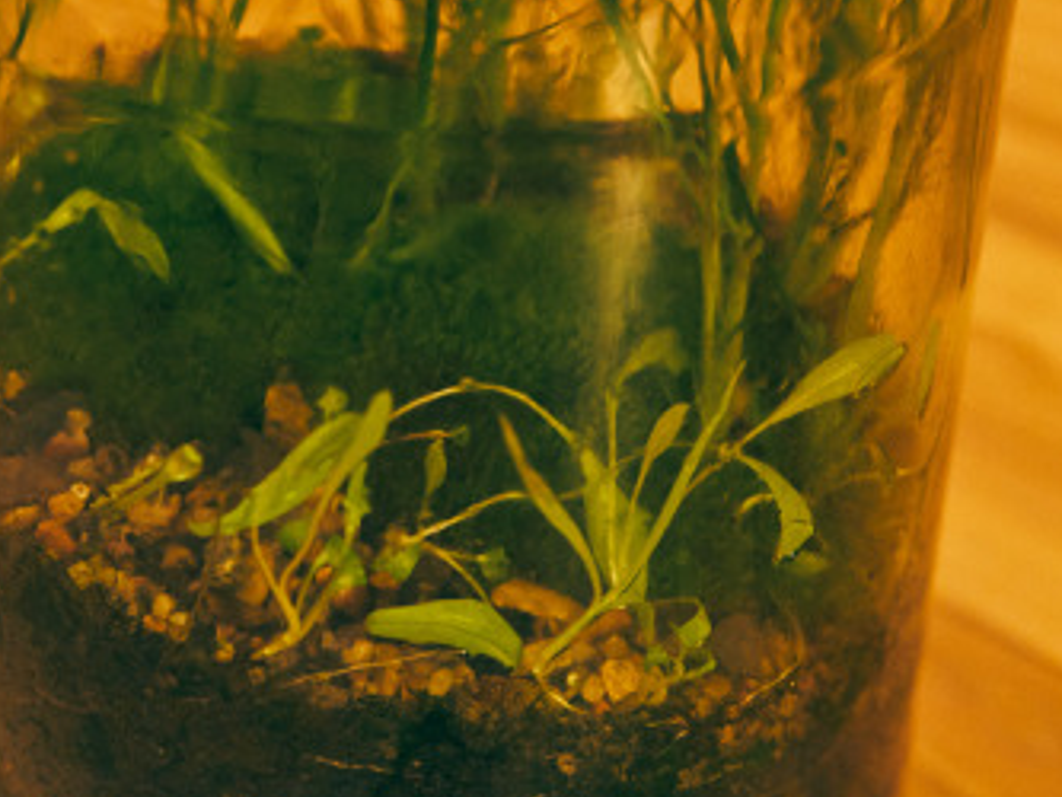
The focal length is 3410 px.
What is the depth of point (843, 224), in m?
0.486
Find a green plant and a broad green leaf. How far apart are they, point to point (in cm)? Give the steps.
Green plant: at (629, 495), depth ~ 46.6 cm
Broad green leaf: at (307, 470), depth ~ 45.9 cm
Difference in the image plane ~ 4.4 cm
Depth difference = 46.6 - 45.9 = 0.7 cm
Straight-line distance = sqrt(difference in the image plane**2 + depth difference**2) = sqrt(4.4**2 + 0.7**2) = 4.5 cm
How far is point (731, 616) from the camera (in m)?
0.478
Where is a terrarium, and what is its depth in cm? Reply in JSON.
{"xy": [409, 157], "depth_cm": 46.2}
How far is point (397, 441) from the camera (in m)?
0.466
